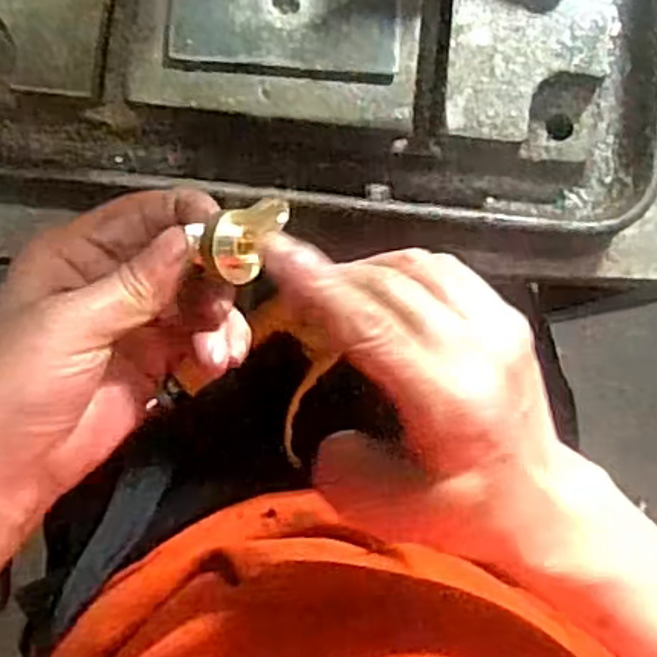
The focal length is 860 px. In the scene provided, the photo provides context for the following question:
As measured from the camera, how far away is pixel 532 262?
0.457 metres

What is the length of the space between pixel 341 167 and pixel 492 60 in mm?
87

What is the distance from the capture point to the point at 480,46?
0.375 meters

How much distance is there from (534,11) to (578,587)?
0.801ft

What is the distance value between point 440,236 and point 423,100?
86 mm

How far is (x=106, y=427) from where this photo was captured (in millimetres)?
322

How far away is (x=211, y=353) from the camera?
306mm

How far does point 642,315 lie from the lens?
3.641 ft

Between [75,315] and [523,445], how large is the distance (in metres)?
0.159

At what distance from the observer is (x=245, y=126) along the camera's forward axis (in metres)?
0.403

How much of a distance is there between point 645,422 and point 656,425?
14 mm

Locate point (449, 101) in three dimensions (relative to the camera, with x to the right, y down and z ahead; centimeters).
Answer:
(5.4, -10.2, 37.3)

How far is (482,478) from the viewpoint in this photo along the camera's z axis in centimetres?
28.7

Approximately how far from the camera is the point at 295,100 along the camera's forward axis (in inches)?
14.58

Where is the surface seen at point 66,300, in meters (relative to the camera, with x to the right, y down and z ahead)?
(-0.089, -0.011, 0.293)

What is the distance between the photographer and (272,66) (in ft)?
1.205

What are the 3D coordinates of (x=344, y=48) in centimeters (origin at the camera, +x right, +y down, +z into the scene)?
(0.7, -12.4, 36.8)

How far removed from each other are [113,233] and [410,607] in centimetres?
21.9
